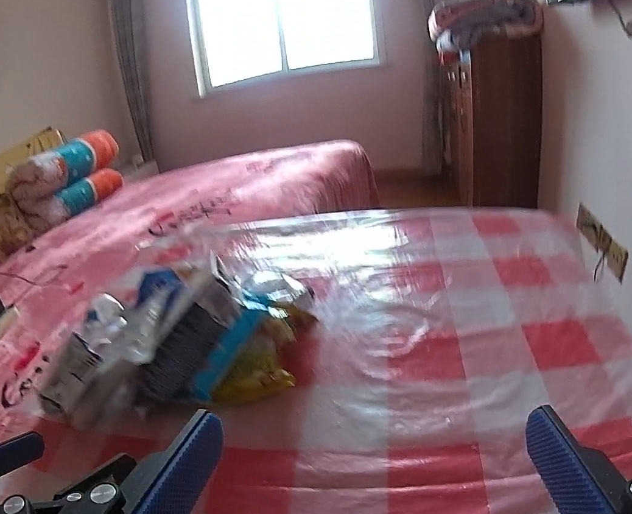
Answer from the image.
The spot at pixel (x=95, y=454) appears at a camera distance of 23.5 centimetres.
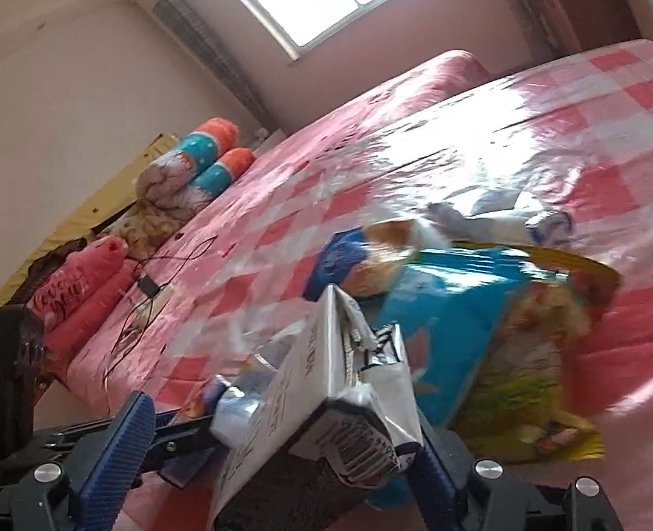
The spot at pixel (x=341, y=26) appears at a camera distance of 237.0 centimetres.
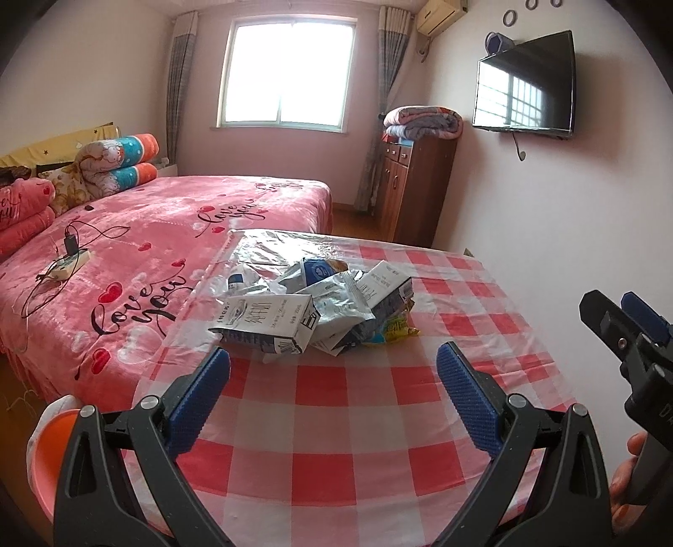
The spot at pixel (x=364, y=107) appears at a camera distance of 225.6 centimetres.
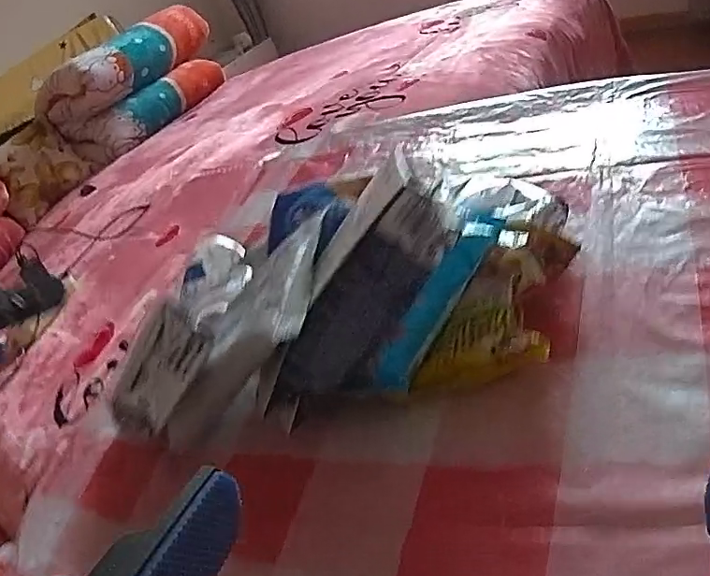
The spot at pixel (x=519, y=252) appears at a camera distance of 25.9 centimetres.
